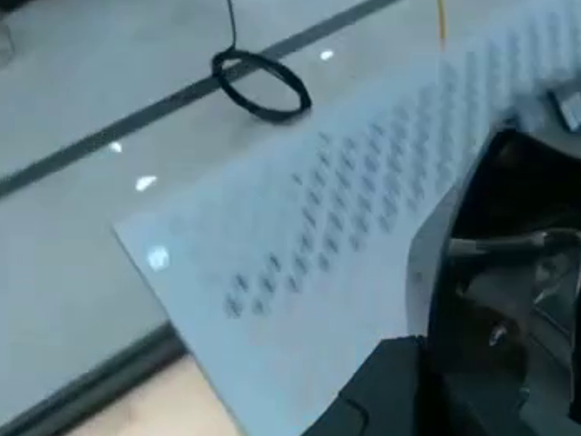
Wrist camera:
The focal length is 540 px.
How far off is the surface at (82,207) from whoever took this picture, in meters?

1.561 m

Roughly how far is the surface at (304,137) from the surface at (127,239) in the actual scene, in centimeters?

9.2 cm

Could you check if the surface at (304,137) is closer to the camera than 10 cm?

no

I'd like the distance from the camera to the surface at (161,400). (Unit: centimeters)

35.2 cm

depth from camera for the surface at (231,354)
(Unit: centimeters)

20.2 cm

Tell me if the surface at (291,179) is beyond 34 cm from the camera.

no

